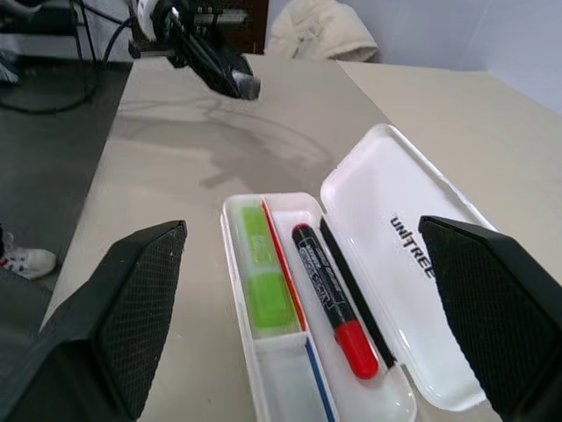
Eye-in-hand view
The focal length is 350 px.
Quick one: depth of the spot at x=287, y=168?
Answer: 38.0 cm
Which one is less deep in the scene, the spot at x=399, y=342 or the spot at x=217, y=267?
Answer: the spot at x=399, y=342
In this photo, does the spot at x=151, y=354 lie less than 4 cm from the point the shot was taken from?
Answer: no
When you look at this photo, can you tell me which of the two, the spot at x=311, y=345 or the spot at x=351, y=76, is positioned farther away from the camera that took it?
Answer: the spot at x=351, y=76
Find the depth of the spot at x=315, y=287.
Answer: 25.1 cm
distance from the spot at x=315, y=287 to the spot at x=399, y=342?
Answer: 6.6 cm
